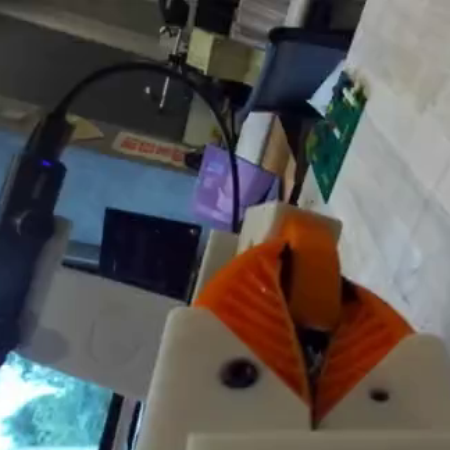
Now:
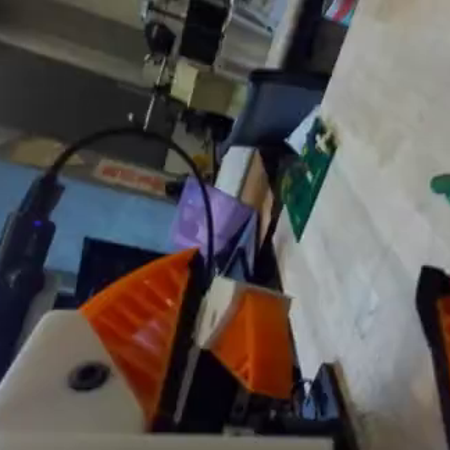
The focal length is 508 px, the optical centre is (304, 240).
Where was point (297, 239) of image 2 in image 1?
[325, 199]
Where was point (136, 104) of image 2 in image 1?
[152, 77]
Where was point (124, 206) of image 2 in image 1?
[143, 178]
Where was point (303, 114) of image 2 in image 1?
[327, 72]
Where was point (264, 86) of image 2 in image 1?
[283, 46]
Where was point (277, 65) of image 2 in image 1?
[296, 23]
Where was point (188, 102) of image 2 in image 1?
[204, 70]
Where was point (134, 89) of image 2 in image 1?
[149, 61]
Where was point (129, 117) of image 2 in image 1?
[146, 90]
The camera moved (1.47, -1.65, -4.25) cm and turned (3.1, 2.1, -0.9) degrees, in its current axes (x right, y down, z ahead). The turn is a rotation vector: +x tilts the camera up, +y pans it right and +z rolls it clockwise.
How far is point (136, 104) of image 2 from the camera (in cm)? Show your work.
Match in image 1: (152, 77)
Lens distortion: small
With the camera's turn undone = (152, 77) rotated by (-3.1, -2.1, 0.9) degrees = (136, 103)
Disparity in y = 103 − 104 = -1 px, too small to triangulate
Estimated depth ≈ 634.2 cm
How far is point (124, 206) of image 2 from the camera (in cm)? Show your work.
Match in image 1: (143, 178)
Lens distortion: small
With the camera's turn undone = (143, 178) rotated by (-3.1, -2.1, 0.9) degrees = (124, 202)
Disparity in y = 202 − 206 = -4 px, too small to triangulate
Estimated depth ≈ 317.2 cm
